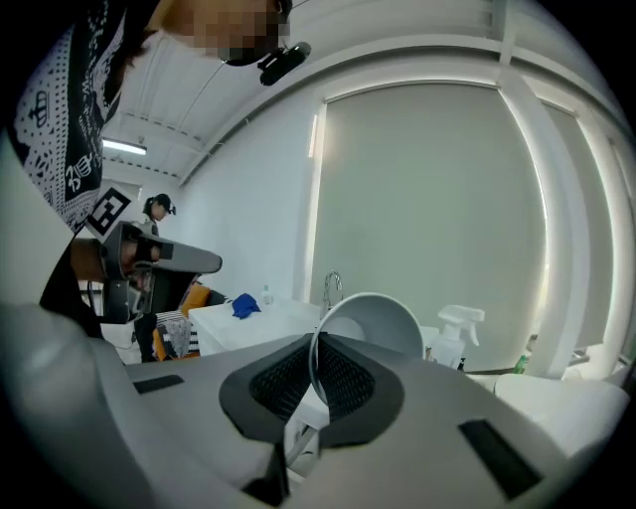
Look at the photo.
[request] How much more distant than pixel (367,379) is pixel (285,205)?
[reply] Around 0.894 m
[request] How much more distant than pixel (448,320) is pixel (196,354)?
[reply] Around 0.596 m
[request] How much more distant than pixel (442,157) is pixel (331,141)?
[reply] Around 0.369 m
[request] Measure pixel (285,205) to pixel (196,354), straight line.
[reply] Around 1.264 m
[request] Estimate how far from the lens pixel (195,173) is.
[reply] Around 2.248 m
